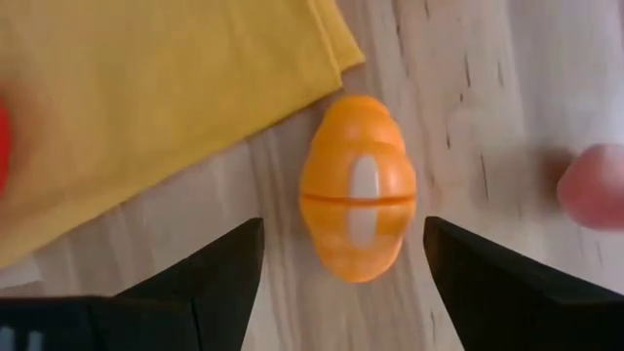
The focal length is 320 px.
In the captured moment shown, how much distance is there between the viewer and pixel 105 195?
128mm

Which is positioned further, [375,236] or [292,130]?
[292,130]

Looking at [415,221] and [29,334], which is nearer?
[29,334]

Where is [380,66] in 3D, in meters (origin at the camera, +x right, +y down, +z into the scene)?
(0.026, -0.046, 0.131)

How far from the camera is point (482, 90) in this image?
0.132 metres

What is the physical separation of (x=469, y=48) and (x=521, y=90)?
0.028 m

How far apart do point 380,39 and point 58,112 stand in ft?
0.436

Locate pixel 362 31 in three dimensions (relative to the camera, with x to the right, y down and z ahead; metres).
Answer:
(0.018, -0.060, 0.130)

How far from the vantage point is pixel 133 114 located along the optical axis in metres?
0.125

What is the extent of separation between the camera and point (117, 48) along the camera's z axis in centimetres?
12.2

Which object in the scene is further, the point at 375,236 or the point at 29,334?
the point at 375,236

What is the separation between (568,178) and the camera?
12.3 centimetres

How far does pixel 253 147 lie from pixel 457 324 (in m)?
0.097

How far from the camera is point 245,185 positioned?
0.447 feet

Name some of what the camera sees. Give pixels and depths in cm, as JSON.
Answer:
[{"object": "orange fruit", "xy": [358, 185], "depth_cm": 10.4}]

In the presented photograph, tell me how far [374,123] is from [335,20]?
0.146 feet

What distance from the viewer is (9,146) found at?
0.394ft

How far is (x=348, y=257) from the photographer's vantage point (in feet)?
0.365
